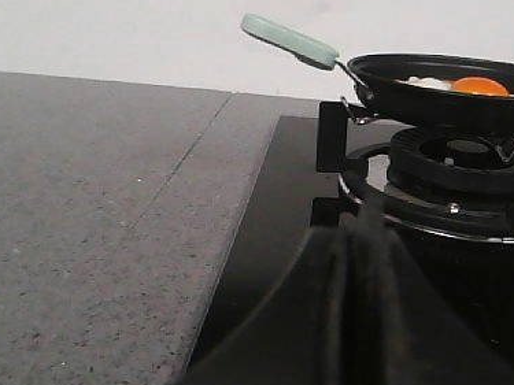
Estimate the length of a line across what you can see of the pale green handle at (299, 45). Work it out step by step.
Real size ≈ 6.4 cm
Endpoints: (243, 17), (336, 64)
Size in the image = √((336 − 243)² + (64 − 17)²) = 104 px
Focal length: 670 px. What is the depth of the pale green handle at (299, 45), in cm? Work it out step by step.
Distance = focal length × real size ÷ size in the image = 670 × 6.4 ÷ 104 = 41.2 cm
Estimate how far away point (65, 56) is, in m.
0.722
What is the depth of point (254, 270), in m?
0.349
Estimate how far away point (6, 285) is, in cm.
32.0
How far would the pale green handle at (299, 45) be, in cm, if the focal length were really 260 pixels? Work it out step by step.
Distance = focal length × real size ÷ size in the image = 260 × 6.4 ÷ 104 = 16.0 cm
